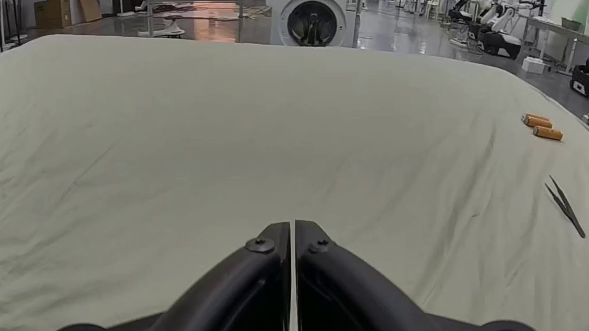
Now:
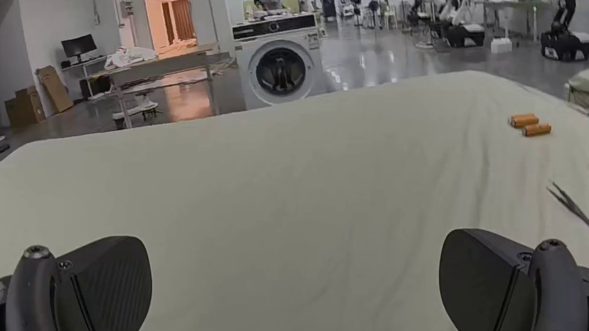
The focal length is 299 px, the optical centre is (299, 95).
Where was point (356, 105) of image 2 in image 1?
[378, 64]
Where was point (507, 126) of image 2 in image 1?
[519, 121]
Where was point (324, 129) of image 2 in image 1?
[341, 75]
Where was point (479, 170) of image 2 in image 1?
[483, 148]
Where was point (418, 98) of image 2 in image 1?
[440, 74]
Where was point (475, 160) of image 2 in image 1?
[481, 138]
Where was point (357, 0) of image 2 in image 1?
out of view
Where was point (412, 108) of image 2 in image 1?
[431, 80]
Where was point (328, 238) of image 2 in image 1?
[317, 164]
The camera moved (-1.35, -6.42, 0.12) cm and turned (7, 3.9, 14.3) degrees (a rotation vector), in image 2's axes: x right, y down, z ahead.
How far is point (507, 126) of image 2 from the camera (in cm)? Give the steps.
In image 1: (519, 121)
Lens distortion: too large to triangulate
Estimated depth: about 59.1 cm
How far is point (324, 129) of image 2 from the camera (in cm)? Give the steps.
In image 1: (341, 75)
Lens distortion: small
Without the rotation = (341, 75) rotated by (-7, -3.9, -14.3) degrees = (319, 104)
Parallax in y = 104 - 129 = -25 px
Pixels from centre = 104 - 95 = 9 px
Depth = (focal length * move down - pixels from centre * move ahead) / parallax = (299 * (-6.42) - 9 * 0.12) / (-25) = (-1919.58 - 1.08) / (-25) = -1920.66 / (-25) = 76.8 cm
